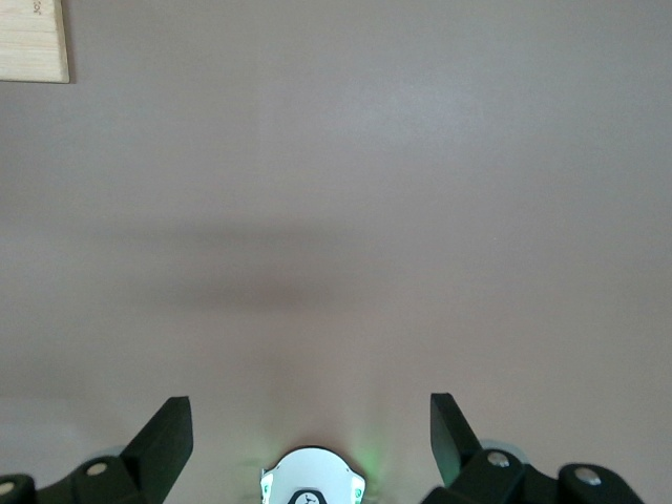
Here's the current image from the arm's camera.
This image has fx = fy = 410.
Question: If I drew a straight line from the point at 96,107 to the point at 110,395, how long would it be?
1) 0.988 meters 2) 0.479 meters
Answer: 2) 0.479 meters

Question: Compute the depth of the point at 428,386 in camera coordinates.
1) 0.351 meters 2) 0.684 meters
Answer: 2) 0.684 meters

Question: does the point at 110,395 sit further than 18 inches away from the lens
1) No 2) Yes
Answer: 2) Yes

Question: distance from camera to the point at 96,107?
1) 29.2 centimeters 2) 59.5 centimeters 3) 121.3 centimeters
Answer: 2) 59.5 centimeters

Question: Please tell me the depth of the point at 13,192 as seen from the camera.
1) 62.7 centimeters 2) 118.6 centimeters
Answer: 1) 62.7 centimeters

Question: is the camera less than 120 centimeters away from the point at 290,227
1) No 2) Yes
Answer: 2) Yes

